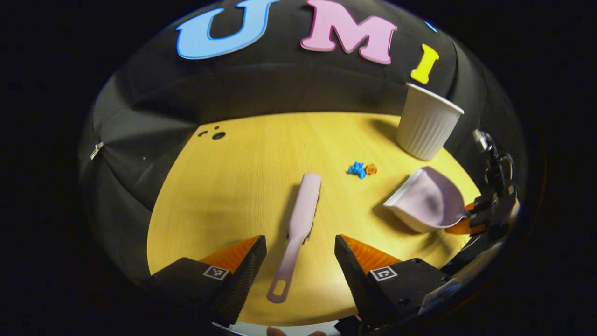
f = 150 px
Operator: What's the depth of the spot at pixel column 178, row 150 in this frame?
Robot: 45 centimetres
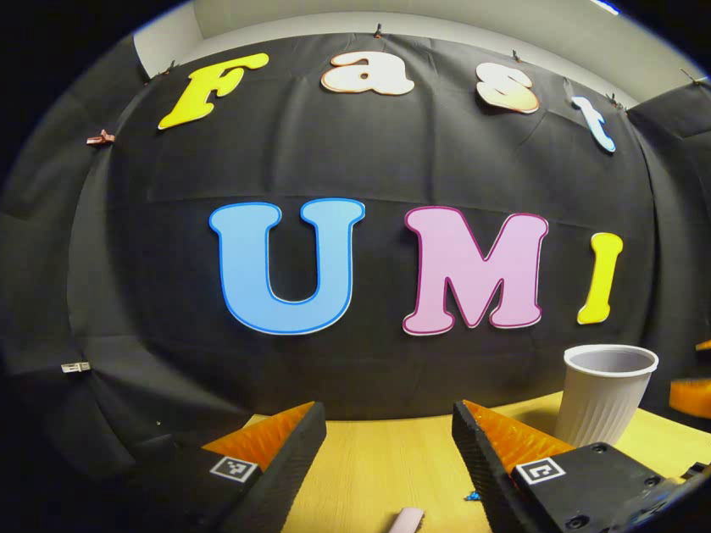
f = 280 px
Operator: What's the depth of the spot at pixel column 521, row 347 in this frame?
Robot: 55 centimetres
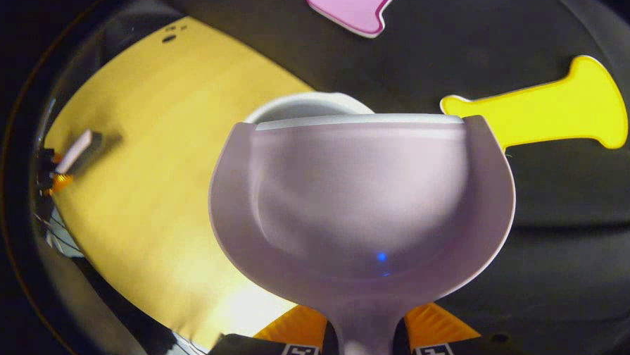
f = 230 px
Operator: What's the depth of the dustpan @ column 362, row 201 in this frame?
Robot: 17 centimetres
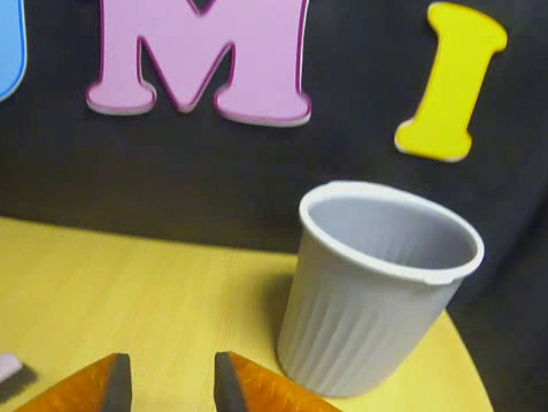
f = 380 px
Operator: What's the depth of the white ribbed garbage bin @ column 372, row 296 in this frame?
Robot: 33 centimetres
